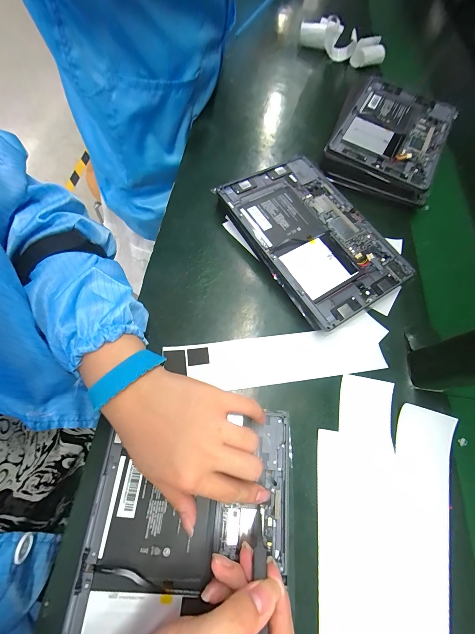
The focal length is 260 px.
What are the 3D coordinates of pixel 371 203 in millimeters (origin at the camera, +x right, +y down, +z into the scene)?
(224, -189, 434)

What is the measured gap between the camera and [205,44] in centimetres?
38.7

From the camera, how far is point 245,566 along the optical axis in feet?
0.639

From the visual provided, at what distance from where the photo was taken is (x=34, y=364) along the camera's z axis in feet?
0.727

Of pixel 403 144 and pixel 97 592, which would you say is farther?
pixel 403 144

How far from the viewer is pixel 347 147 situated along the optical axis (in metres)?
0.420

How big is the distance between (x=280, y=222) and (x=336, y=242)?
84 mm

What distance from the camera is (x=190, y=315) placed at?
0.321m

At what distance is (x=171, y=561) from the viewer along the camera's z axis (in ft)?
0.684

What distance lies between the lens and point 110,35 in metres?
0.331

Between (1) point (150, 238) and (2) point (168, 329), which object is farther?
(1) point (150, 238)

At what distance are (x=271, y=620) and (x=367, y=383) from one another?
0.727 ft

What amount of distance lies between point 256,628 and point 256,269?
0.328 meters

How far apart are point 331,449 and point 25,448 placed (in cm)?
29.7

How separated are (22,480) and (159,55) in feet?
1.735

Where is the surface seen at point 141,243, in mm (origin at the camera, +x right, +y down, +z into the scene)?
(-249, -188, 674)

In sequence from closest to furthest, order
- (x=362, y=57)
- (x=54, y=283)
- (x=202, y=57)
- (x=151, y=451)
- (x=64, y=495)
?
(x=151, y=451), (x=54, y=283), (x=64, y=495), (x=202, y=57), (x=362, y=57)

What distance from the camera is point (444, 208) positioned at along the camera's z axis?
0.408 meters

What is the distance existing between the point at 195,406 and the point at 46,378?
14.4 cm

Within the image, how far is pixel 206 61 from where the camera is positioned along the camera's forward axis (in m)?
0.416

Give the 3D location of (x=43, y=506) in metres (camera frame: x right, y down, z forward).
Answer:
(-0.194, 0.189, 0.256)

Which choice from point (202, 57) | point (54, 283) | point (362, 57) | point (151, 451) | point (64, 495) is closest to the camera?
point (151, 451)

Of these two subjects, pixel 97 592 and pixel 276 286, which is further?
pixel 276 286
